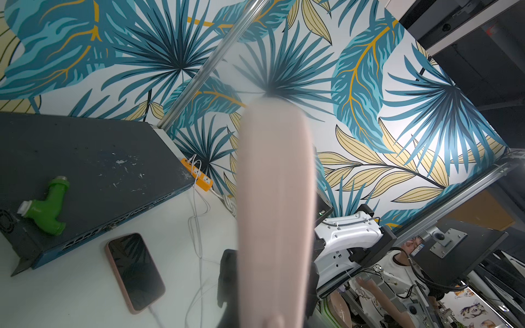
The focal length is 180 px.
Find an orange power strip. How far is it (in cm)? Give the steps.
Location: (205, 182)
Opposite edges: (182, 163), (210, 187)
Apparent span = √((210 − 182)² + (187 − 163)²) = 37 px
Actual span ≈ 14.6 cm
Distance from the camera = focal length × actual span / apparent span = 180 × 14.6 / 37 = 71.0 cm
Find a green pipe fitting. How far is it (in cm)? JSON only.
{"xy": [46, 206], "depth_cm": 29.9}
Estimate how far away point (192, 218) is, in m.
0.619
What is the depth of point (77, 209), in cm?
34.8
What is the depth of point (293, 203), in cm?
6.1
